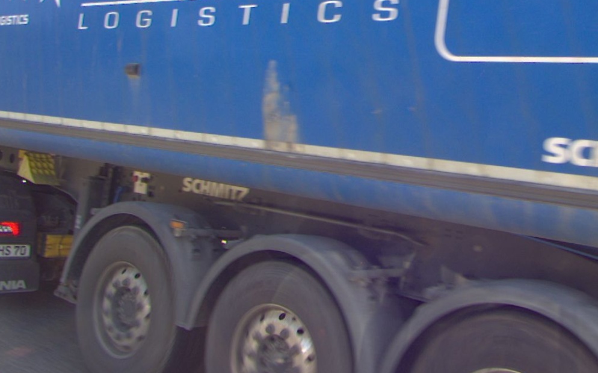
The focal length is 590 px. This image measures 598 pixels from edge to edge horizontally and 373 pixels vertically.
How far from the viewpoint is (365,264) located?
11.2ft

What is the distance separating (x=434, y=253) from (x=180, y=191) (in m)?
2.05

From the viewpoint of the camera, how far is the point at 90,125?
4295 millimetres

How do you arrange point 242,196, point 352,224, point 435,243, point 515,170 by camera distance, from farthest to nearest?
point 242,196
point 352,224
point 435,243
point 515,170

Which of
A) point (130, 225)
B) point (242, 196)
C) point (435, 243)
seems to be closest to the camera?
point (435, 243)

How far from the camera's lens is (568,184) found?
208cm

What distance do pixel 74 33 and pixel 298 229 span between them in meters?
2.12

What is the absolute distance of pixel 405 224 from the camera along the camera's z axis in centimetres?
329

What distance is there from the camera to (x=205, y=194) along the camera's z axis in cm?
441

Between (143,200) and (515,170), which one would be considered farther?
(143,200)

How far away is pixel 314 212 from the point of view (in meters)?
3.74

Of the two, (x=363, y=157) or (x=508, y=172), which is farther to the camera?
(x=363, y=157)

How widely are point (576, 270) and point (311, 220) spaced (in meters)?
1.61

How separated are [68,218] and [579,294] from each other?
407cm

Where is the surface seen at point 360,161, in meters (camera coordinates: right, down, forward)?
(0.29, -0.11, 2.76)

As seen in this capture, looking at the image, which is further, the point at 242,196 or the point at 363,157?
the point at 242,196

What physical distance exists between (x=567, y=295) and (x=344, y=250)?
134 centimetres

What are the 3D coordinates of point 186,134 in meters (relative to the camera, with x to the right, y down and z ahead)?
(-0.64, -0.30, 3.66)

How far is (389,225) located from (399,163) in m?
0.70

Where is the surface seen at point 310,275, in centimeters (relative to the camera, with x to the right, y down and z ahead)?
(7, 45, 315)

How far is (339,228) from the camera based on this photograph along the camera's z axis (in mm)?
3485

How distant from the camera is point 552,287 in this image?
8.76ft

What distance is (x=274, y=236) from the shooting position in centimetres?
333
